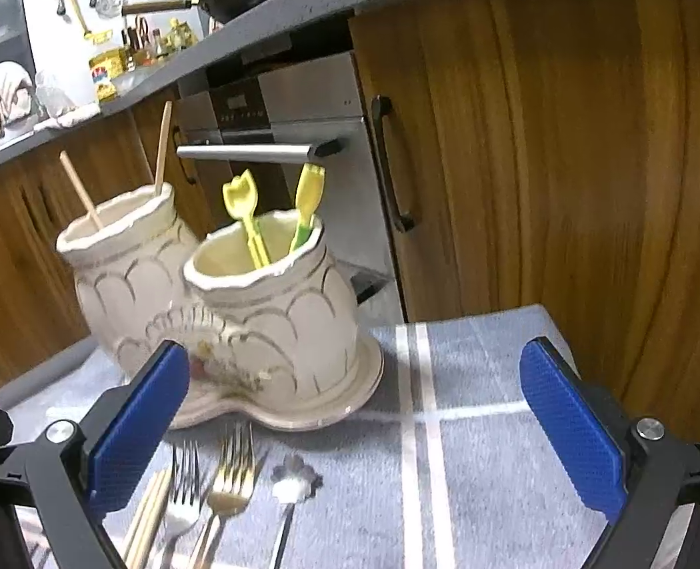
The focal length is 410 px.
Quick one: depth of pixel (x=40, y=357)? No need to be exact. Pixel (x=40, y=357) sits about 111 centimeters away.
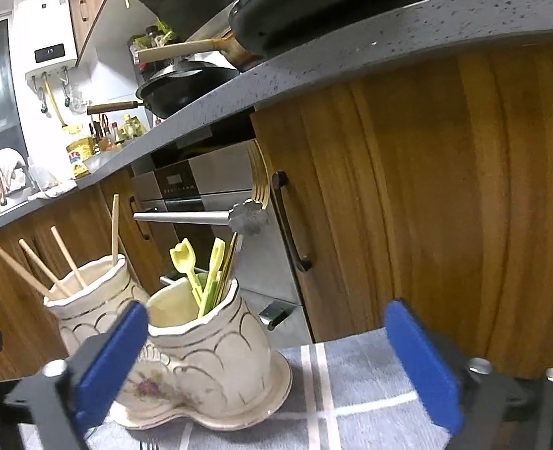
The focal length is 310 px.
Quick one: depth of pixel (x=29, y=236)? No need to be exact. Pixel (x=29, y=236) sits about 96 centimeters away.
